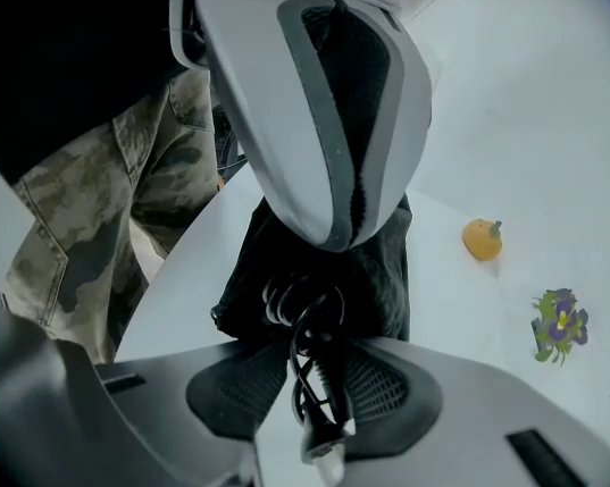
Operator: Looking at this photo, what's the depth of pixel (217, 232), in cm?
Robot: 22.0 cm
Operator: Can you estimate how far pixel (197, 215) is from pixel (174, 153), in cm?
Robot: 10.2 cm
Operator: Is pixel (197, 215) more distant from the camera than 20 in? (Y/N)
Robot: N
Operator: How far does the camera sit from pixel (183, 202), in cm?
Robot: 21.6 cm
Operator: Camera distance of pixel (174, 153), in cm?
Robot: 16.5 cm
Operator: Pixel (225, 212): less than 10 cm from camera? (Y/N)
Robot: N
